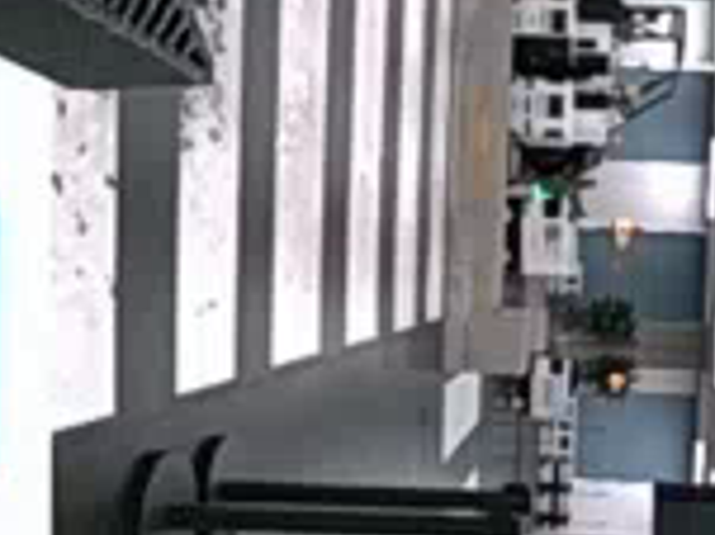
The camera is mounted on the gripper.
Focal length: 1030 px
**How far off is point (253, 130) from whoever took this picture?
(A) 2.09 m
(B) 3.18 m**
B

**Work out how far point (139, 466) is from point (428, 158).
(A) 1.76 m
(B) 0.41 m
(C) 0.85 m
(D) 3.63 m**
D

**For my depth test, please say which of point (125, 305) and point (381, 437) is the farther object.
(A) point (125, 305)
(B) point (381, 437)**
B

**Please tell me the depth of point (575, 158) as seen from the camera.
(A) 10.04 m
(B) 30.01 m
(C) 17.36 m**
A

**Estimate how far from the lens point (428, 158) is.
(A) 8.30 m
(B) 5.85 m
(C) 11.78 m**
B

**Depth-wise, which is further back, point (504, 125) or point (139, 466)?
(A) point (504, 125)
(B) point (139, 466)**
A

